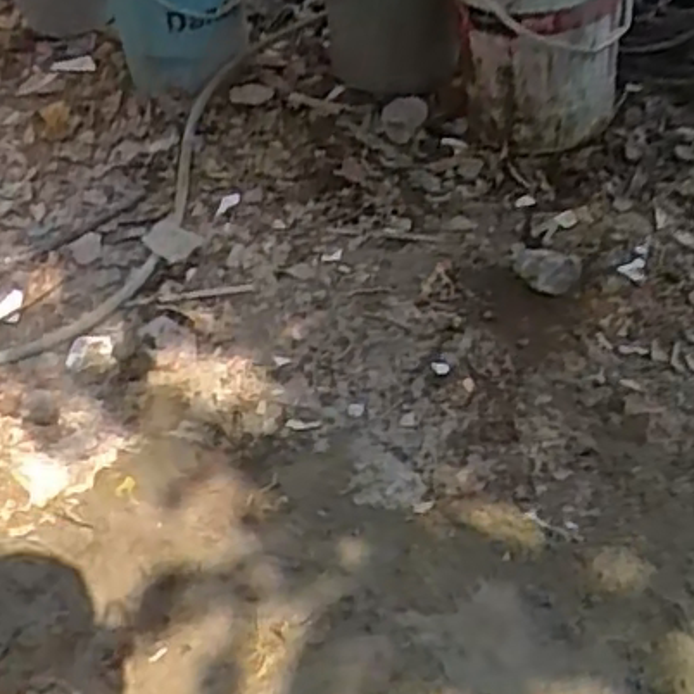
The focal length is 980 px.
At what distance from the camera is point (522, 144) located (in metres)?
1.76

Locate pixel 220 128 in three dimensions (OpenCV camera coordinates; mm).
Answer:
(-263, -452, 2000)

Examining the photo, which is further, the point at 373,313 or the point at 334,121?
the point at 334,121

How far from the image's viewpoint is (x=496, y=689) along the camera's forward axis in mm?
1098

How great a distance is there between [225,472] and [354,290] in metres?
0.41

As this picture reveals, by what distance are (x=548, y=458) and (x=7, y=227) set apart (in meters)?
1.13

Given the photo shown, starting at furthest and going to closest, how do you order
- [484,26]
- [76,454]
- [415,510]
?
1. [484,26]
2. [76,454]
3. [415,510]

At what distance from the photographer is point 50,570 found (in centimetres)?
126.1

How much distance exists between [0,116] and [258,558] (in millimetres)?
1392

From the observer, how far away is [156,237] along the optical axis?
1.78 m

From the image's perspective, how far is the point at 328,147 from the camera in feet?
6.19

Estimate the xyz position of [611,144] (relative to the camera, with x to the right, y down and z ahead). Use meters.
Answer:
(0.487, -0.373, 1.792)

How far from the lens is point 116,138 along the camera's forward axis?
6.542 ft

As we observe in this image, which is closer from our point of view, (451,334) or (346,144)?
(451,334)

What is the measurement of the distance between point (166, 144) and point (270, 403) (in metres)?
0.74

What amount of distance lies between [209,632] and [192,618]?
0.03 meters

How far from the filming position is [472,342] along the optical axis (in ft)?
4.92

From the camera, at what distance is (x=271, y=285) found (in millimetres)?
1643

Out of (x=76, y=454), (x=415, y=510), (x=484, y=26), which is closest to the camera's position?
(x=415, y=510)

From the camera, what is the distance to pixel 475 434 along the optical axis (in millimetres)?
1377

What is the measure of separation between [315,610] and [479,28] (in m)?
0.98

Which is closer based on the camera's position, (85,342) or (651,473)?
(651,473)

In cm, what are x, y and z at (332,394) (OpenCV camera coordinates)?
(-2.2, 7.1, 146.2)
